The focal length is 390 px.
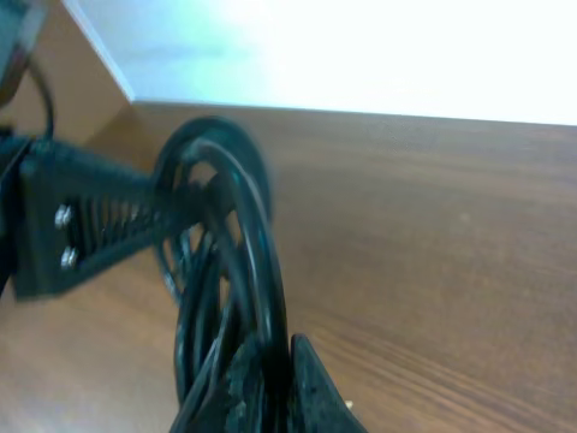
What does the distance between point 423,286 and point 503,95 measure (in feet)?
1.018

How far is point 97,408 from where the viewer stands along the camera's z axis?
1.525 feet

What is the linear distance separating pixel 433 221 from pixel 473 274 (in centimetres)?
8.8

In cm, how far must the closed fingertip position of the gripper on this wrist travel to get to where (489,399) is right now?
33.9

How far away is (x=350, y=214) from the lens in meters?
0.546

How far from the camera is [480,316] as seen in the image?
1.316 feet

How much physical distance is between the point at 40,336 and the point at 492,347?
23.79 inches

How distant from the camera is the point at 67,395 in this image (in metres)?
0.490

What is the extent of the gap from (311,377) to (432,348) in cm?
36.8

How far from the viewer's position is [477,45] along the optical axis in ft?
1.690

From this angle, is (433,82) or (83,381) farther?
(433,82)

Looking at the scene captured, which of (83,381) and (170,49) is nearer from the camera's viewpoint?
(83,381)

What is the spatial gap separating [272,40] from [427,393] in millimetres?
588

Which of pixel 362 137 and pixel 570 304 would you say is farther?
pixel 362 137

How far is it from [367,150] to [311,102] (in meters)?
0.182

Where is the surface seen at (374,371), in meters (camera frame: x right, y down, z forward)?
(0.087, 0.157, 0.397)

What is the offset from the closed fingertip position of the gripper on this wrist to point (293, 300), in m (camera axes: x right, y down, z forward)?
(0.008, 0.068, 0.387)

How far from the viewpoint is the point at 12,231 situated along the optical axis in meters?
0.151

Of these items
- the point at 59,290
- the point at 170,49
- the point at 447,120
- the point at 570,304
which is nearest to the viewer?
the point at 59,290

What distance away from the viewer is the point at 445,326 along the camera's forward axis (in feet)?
1.330

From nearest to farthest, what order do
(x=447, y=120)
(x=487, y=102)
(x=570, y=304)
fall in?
(x=570, y=304), (x=487, y=102), (x=447, y=120)

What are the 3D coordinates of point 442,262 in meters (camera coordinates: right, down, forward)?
(0.179, 0.054, 0.455)

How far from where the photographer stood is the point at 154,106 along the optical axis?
994mm

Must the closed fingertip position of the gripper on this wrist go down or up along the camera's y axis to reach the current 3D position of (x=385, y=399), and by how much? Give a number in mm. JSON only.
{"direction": "down", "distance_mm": 142}

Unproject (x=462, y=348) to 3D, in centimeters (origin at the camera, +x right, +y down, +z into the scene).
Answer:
(17.1, 13.0, 38.6)

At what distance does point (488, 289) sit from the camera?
41.8 centimetres

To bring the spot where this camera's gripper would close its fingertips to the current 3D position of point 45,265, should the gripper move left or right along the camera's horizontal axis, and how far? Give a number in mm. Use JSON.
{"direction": "left", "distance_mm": 104}
